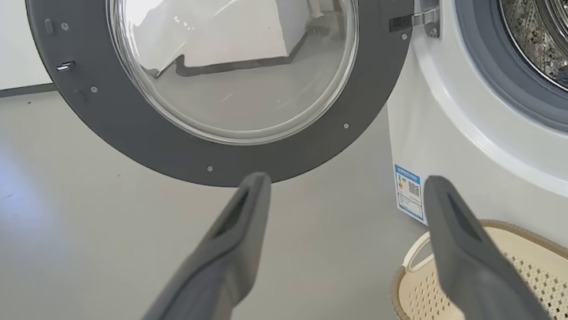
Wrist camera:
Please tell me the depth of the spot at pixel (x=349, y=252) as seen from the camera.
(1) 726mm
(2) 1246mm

1

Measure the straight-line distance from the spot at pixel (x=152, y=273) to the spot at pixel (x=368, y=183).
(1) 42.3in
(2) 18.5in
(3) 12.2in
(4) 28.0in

2

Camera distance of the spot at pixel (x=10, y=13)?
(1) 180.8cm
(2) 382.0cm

1

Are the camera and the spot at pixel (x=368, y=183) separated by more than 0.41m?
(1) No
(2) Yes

2

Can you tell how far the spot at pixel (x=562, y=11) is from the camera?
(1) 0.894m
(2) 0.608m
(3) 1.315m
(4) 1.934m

2

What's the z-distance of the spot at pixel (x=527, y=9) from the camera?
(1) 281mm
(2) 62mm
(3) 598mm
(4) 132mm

3

